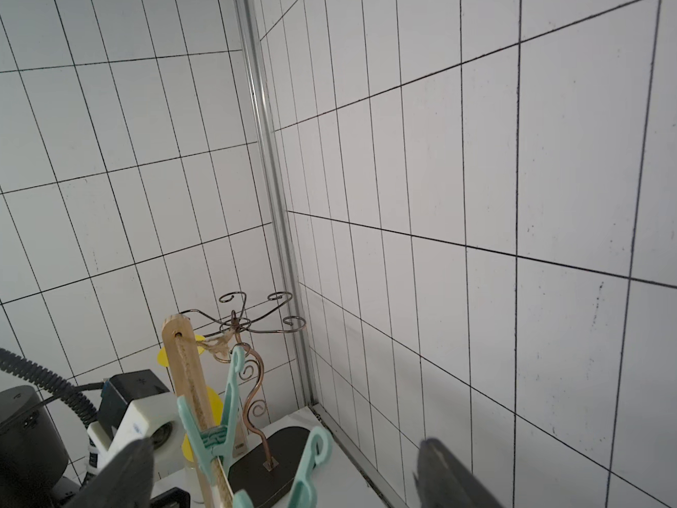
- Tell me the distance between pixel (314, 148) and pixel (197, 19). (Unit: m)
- About 0.339 meters, straight-line.
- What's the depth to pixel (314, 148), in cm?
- Estimated at 59.3 centimeters.
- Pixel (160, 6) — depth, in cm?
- It's 59.1 centimeters away.
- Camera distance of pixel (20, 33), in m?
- Approximately 0.480 meters.
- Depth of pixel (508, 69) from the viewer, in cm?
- It's about 30.1 centimeters away.
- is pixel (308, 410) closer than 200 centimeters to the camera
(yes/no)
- Yes.
